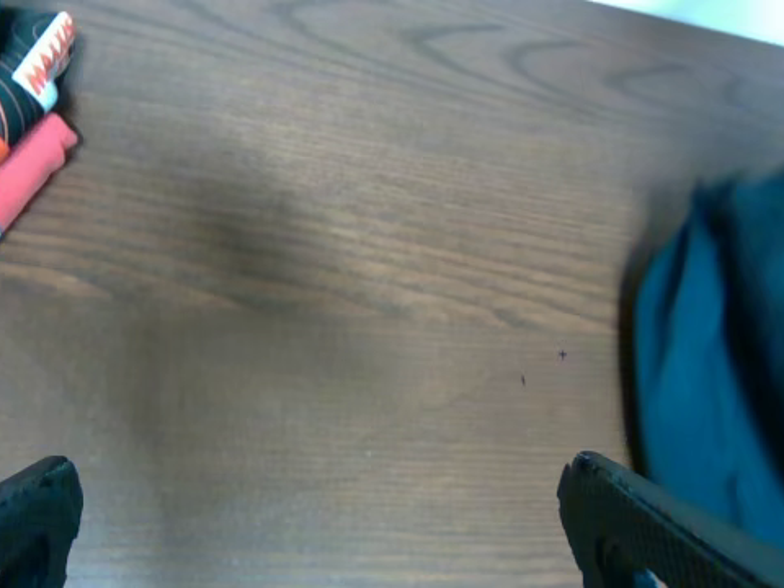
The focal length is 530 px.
Can you tell me the distance from the gripper's fingers to the navy cloth located at 708,376?

37.3 cm.

